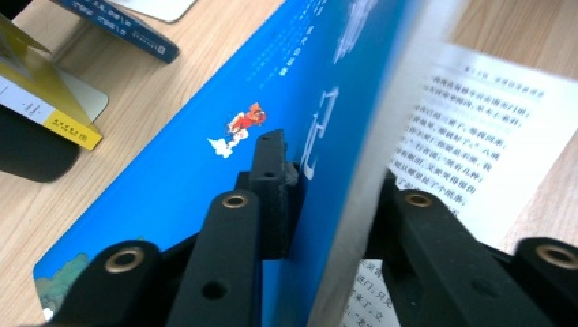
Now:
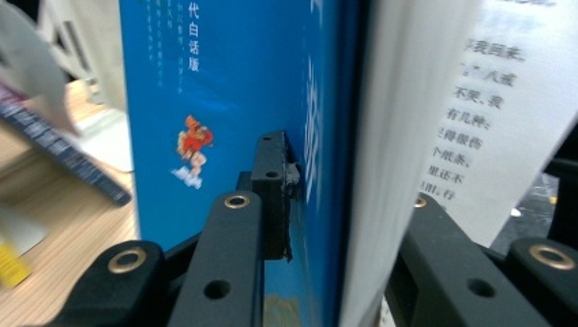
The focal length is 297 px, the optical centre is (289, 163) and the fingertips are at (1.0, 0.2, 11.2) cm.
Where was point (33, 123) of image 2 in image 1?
out of view
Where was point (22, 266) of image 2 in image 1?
[95, 130]
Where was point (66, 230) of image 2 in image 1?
[125, 93]
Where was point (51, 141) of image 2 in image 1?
out of view
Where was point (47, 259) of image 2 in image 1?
[113, 123]
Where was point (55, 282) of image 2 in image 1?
[122, 145]
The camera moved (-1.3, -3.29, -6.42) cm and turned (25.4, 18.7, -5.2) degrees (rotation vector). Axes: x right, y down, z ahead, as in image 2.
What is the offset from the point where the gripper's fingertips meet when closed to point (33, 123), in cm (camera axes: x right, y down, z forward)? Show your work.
Same point in image 1: out of view, so can't triangulate
Depth by eye ≈ 19.4 cm
Right of the camera ≈ -16.9 cm
Down from the camera ≈ -2.7 cm
From the fingertips = (right, down, depth) - fingertips = (-16.9, -2.7, 19.4) - (1.0, 0.2, 11.2) = (-17.9, -2.9, 8.2) cm
Is that point where the fingertips would close? no
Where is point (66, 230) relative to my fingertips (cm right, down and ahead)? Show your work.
Same point in image 1: (125, 93)
Lens distortion: small
With the camera's turn undone = (125, 93) rotated by (-25.4, -18.7, 5.2) degrees = (-28, 203)
Parallax in x = -28 - 66 = -94 px
Pixels from centre = -28 - 289 = -317 px
Depth = (focal length * move right - pixels from centre * move ahead) / parallax = (297 * (-1.3) - (-317) * (-6.42)) / (-94) = (-386.1 - 2035.14) / (-94) = -2421.24 / (-94) = 25.8 cm
Right of the camera ≈ -19.6 cm
Down from the camera ≈ 5.9 cm
From the fingertips = (right, down, depth) - fingertips = (-19.6, 5.9, 25.8) - (1.0, 0.2, 11.2) = (-20.6, 5.7, 14.6) cm
Is that point where the fingertips would close? no
